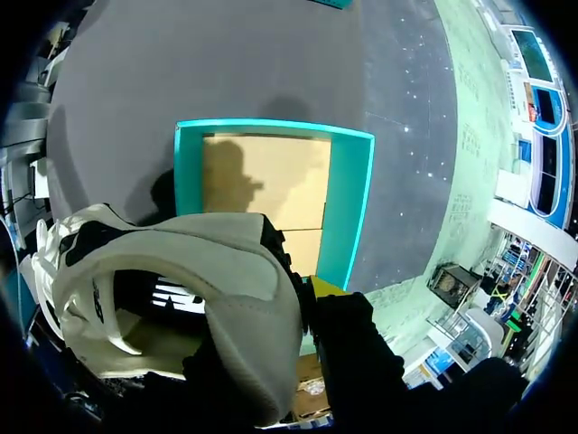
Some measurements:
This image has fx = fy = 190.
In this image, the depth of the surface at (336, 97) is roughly 14.7 inches.
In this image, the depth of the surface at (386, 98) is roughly 15.9 inches.
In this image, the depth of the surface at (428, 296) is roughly 92.0 inches.
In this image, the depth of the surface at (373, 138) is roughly 10.9 inches.
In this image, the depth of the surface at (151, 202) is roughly 13.4 inches.
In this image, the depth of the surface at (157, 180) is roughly 13.1 inches.
